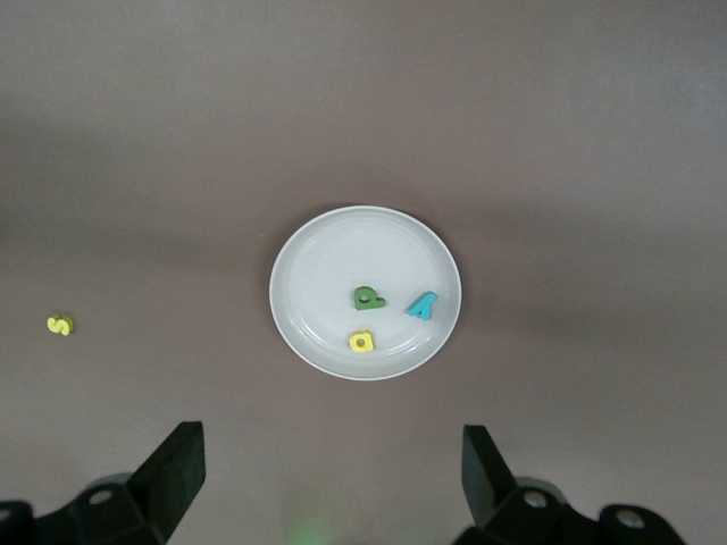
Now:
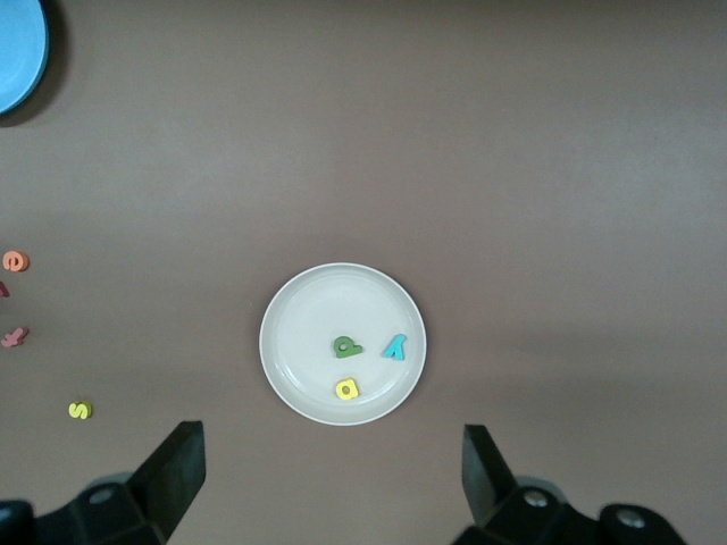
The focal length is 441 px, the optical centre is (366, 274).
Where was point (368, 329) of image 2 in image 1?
[395, 282]
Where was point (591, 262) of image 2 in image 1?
[666, 240]
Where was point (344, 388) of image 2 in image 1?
[359, 341]
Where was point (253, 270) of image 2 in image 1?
[267, 197]
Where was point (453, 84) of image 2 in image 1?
out of view
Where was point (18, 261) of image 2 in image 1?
out of view
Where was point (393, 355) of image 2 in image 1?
[419, 314]
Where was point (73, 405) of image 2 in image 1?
[52, 320]
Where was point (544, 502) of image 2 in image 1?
on the gripper
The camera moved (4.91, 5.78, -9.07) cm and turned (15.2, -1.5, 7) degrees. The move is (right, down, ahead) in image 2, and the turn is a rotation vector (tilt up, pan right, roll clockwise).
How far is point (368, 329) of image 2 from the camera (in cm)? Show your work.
In image 1: (395, 282)
Lens distortion: small
With the camera's turn undone = (395, 282) rotated by (-15.2, 1.5, -7) degrees = (416, 398)
Parallax in y = 398 − 329 = 69 px
Pixels from centre = 398 − 274 = 124 px
Depth = (focal length × move down − pixels from centre × move ahead) / parallax = (441 × 5.78 − 124 × (-9.07)) / 69 = (2548.98 − (-1124.68)) / 69 = 3673.66 / 69 = 53.2 cm
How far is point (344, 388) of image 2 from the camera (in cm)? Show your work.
In image 1: (359, 341)
Lens distortion: small
With the camera's turn undone = (359, 341) rotated by (-15.2, 1.5, -7) degrees = (387, 468)
Parallax in y = 468 − 388 = 80 px
Pixels from centre = 468 − 274 = 194 px
Depth = (focal length × move down − pixels from centre × move ahead) / parallax = (441 × 5.78 − 194 × (-9.07)) / 80 = (2548.98 − (-1759.58)) / 80 = 4308.56 / 80 = 53.9 cm
